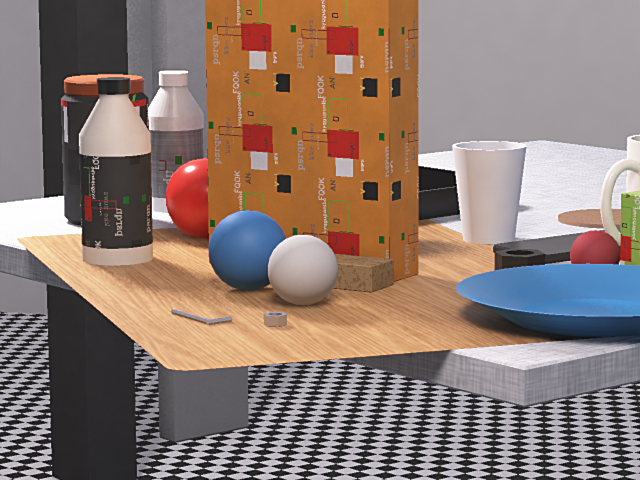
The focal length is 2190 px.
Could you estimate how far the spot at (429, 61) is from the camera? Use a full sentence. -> The spot at (429, 61) appears at a camera distance of 4.60 m.
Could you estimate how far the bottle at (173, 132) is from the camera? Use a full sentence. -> The bottle at (173, 132) appears at a camera distance of 2.24 m.
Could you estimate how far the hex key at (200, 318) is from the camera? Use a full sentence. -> The hex key at (200, 318) appears at a camera distance of 1.70 m.
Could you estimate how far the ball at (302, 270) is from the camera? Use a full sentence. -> The ball at (302, 270) appears at a camera distance of 1.74 m.
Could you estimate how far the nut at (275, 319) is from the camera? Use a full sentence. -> The nut at (275, 319) appears at a camera distance of 1.69 m.
